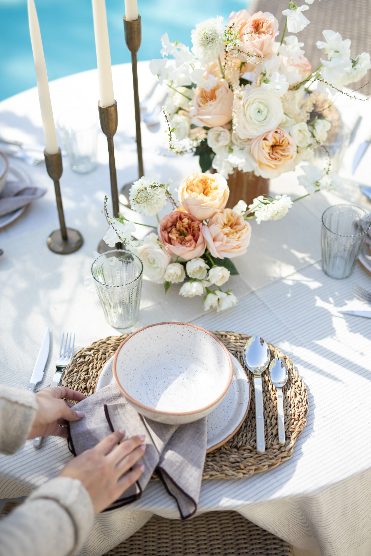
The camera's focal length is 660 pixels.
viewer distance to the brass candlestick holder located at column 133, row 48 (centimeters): 124.9
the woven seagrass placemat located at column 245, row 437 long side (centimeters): 35.8
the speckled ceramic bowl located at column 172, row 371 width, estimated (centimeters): 17.9
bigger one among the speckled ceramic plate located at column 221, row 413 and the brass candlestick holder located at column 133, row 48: brass candlestick holder
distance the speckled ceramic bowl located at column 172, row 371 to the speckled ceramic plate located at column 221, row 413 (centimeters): 10.0
